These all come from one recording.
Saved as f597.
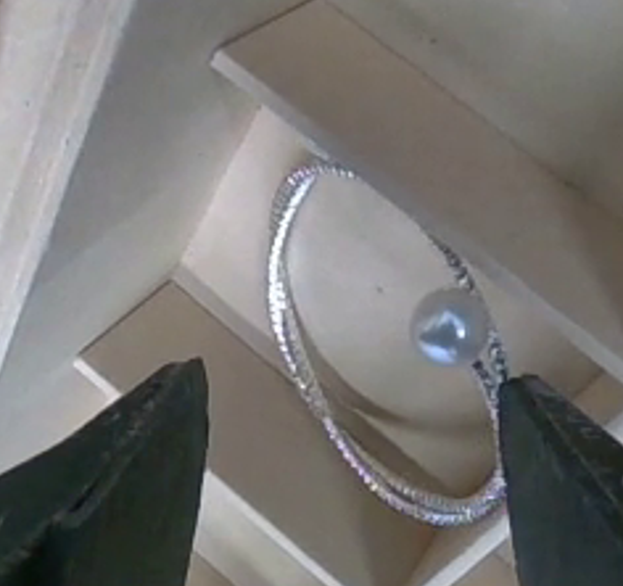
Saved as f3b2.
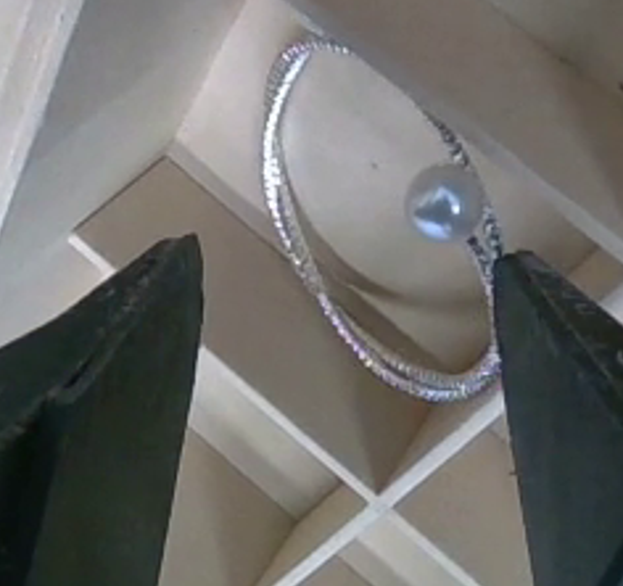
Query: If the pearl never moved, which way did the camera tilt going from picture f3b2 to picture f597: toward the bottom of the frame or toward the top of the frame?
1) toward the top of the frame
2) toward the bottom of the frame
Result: 1
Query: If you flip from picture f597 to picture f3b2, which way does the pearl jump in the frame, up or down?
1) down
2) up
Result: 2
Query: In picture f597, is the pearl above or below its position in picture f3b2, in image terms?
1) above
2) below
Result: 2
